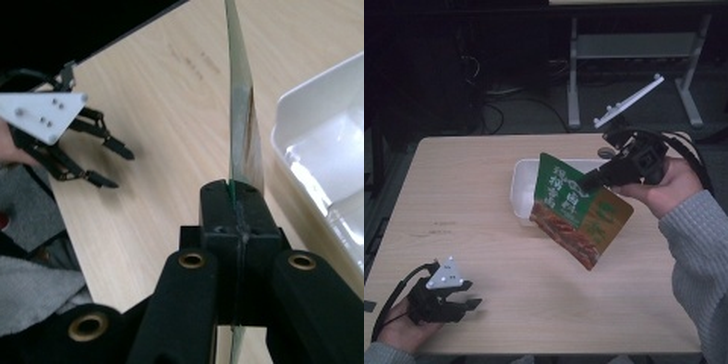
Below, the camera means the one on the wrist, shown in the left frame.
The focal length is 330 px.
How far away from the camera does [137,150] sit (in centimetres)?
45.5

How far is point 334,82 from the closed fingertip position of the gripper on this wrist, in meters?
0.295

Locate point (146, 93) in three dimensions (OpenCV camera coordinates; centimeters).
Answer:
(-5.2, -13.2, 49.1)

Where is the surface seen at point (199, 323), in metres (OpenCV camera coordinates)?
(0.003, 0.023, 0.054)

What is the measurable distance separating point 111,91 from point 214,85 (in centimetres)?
16.1

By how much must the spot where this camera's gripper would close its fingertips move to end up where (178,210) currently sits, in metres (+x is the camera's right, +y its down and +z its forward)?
(-0.017, 0.028, 0.294)

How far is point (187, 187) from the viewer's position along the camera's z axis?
41.5 cm

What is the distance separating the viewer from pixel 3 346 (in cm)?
39.6

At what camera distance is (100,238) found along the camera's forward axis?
1.372ft

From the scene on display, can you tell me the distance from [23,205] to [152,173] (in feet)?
3.268

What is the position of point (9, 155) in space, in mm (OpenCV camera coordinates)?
(-202, -31, 394)

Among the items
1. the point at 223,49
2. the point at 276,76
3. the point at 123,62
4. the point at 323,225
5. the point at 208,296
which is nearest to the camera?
the point at 208,296

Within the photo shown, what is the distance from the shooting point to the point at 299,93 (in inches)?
13.01

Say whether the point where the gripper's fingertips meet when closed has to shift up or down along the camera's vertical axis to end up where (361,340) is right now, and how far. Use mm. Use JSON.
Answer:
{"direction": "down", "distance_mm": 18}

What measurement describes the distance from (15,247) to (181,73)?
407 millimetres

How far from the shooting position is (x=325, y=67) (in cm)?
43.6

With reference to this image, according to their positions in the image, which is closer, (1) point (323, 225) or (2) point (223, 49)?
(1) point (323, 225)

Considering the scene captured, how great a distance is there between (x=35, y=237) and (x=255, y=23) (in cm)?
104.0

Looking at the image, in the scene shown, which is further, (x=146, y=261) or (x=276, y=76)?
(x=276, y=76)

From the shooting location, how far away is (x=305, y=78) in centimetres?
43.6

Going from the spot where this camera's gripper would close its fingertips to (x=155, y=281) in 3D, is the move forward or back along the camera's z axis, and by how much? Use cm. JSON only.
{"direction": "forward", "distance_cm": 26.8}

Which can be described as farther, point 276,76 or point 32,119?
point 276,76

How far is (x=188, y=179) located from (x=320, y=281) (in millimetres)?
356

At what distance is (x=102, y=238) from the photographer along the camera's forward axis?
1.371 feet

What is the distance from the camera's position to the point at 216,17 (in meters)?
0.518

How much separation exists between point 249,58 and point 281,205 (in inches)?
8.92

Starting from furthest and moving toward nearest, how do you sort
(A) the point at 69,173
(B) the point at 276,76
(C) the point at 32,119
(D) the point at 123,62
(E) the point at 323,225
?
(D) the point at 123,62 → (B) the point at 276,76 → (A) the point at 69,173 → (E) the point at 323,225 → (C) the point at 32,119
